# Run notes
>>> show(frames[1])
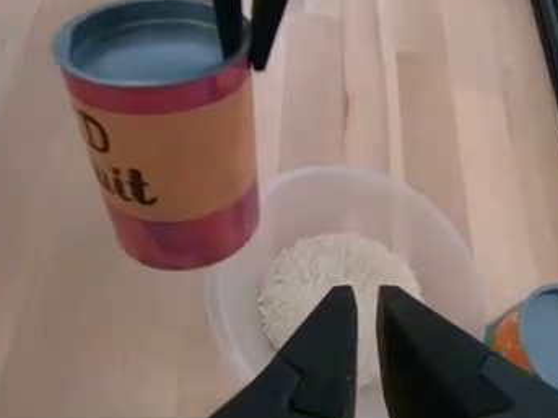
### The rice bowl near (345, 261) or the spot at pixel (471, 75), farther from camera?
the spot at pixel (471, 75)

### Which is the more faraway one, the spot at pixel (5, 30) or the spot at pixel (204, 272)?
the spot at pixel (5, 30)

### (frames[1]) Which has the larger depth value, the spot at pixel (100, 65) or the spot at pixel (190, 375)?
the spot at pixel (190, 375)

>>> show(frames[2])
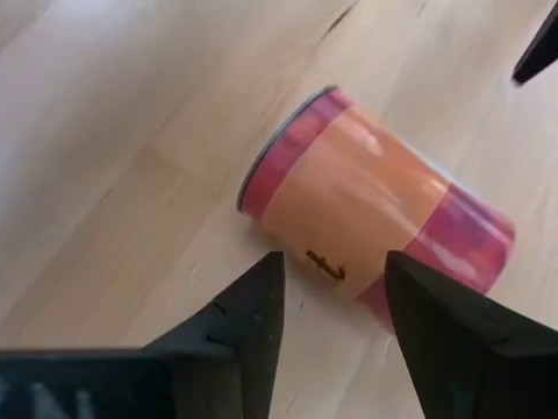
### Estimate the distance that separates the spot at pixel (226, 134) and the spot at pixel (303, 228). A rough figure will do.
9cm

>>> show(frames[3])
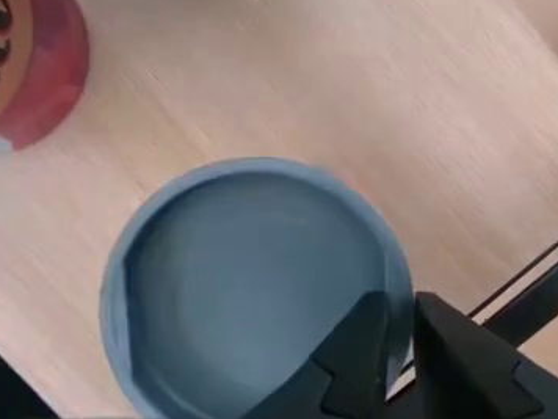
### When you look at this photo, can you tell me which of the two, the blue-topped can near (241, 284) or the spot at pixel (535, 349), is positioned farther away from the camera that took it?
the spot at pixel (535, 349)

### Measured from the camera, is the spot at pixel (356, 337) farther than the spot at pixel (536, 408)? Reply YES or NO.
YES

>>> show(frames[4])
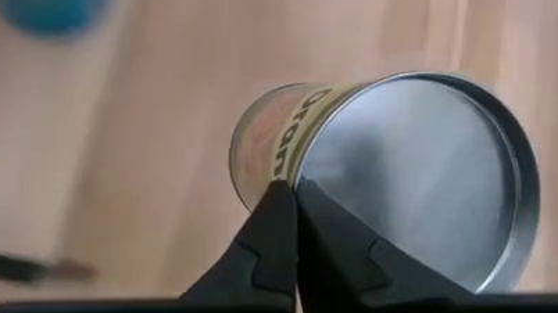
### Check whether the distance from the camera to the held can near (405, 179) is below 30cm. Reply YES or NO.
YES

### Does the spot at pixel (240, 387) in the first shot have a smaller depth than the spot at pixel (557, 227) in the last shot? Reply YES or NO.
YES

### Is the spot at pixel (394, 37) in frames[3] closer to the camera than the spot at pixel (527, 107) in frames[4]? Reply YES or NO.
YES

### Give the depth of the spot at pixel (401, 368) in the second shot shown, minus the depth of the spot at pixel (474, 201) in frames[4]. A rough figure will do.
3cm

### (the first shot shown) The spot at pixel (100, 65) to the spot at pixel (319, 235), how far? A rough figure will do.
19cm

